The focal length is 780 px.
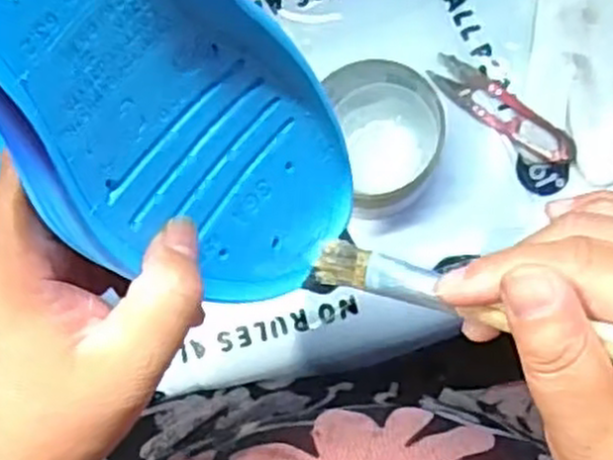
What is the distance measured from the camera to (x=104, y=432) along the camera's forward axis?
247mm

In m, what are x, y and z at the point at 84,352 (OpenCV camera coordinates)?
(-0.070, 0.039, 0.241)

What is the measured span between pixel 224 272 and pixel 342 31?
28.3cm

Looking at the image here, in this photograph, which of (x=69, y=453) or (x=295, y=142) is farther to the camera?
(x=295, y=142)

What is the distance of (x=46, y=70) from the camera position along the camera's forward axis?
0.643 ft

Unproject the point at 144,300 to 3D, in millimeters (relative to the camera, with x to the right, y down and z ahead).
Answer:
(-52, 22, 244)

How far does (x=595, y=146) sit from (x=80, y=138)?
366mm

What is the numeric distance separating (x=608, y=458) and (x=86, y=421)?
0.522 feet

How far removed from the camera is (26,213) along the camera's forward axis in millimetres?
232

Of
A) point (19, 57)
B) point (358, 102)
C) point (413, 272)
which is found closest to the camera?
point (19, 57)

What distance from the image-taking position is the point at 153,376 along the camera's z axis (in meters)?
0.248

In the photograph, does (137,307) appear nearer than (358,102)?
Yes

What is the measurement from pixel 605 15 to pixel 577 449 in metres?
0.356

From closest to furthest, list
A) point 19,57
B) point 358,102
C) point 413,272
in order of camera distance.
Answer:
point 19,57 < point 413,272 < point 358,102

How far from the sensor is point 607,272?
0.757ft

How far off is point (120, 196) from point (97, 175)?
14mm

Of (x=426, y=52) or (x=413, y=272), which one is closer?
(x=413, y=272)

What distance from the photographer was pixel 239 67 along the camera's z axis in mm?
253

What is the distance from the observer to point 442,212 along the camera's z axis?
0.508 m

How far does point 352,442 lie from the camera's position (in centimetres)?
34.4

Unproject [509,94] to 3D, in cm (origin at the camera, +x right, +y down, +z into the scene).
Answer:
(12.5, -8.3, 51.0)

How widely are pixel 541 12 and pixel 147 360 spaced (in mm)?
380

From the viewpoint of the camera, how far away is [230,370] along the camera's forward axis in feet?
1.633
